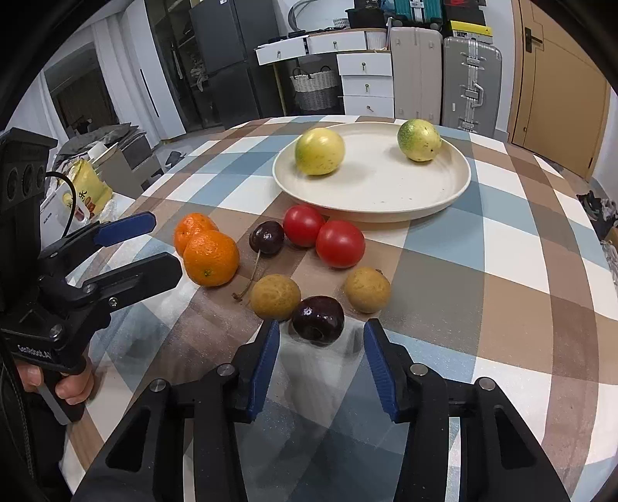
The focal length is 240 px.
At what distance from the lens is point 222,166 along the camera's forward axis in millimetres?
320

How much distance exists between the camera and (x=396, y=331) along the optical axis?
13.3 centimetres

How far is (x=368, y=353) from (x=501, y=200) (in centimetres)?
22.4

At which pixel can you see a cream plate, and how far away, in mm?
[386, 192], 211 mm

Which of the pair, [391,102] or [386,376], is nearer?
[386,376]

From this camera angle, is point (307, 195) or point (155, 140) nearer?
point (307, 195)

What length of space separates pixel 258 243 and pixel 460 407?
0.526 ft

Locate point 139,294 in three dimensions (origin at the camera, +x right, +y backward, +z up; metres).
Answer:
(-0.085, -0.087, -0.013)

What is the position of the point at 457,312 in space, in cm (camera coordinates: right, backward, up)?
(8.8, -13.3, -2.9)

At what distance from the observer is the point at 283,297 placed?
0.437 feet

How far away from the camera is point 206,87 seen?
1.726m

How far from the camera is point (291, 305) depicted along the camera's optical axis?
13.6 cm

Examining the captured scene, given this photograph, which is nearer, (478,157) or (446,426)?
(446,426)

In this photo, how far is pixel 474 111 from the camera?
3.197 feet

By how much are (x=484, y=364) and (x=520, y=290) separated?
7.0 centimetres

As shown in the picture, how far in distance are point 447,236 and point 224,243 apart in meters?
0.172

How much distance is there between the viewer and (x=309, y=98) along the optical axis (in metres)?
1.461

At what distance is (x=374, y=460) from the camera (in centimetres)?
8.8

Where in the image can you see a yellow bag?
(87, 189)
